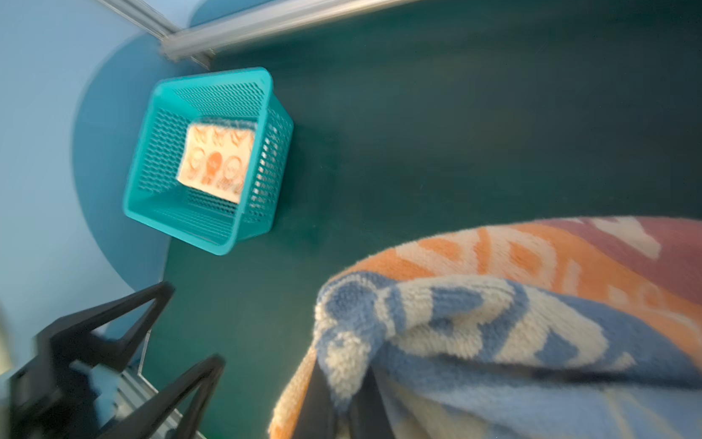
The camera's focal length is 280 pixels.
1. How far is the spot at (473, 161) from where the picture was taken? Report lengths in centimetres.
35.2 cm
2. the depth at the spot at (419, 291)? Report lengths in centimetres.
8.5 cm
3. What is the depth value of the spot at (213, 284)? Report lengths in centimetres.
53.7 cm
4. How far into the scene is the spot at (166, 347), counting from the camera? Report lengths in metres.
0.578 m
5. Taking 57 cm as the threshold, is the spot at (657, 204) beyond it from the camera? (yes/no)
No
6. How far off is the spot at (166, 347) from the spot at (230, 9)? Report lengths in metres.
0.648 m
